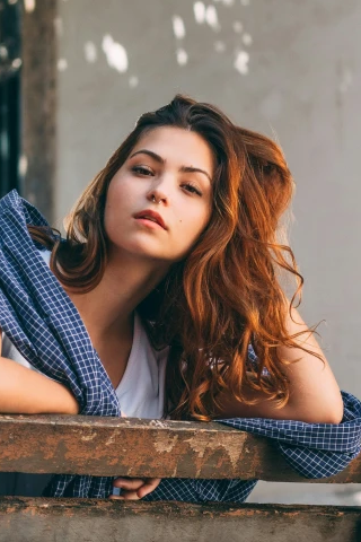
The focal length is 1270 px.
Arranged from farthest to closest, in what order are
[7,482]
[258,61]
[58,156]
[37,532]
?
1. [58,156]
2. [258,61]
3. [7,482]
4. [37,532]

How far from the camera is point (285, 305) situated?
288 centimetres

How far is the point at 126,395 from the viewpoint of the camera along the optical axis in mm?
2907

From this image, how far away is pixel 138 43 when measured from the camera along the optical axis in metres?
6.16

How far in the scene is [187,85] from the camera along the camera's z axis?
581 centimetres

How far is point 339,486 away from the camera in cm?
479

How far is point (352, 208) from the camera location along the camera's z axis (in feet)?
16.1

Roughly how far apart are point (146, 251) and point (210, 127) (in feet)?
1.23

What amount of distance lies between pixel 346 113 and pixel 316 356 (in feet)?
7.69

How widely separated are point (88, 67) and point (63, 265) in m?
3.72

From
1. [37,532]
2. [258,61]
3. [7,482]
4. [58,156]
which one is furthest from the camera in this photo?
[58,156]

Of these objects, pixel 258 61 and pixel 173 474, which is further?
pixel 258 61

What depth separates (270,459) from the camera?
236cm

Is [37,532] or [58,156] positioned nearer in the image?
[37,532]

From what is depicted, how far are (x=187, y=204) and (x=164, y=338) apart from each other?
34 centimetres

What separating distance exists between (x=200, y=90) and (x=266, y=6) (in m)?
0.54

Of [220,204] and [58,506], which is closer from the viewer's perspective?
[58,506]

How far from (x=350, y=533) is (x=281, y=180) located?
0.95m

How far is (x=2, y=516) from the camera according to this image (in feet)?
7.01

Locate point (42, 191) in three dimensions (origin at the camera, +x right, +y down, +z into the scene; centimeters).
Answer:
(-73, -42, 668)

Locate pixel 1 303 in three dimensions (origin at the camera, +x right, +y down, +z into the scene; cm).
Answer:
(-34, 6, 242)

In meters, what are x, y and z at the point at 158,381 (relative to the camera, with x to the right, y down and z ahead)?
(-0.05, 0.26, 2.98)

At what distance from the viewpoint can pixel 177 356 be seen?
2.97 m
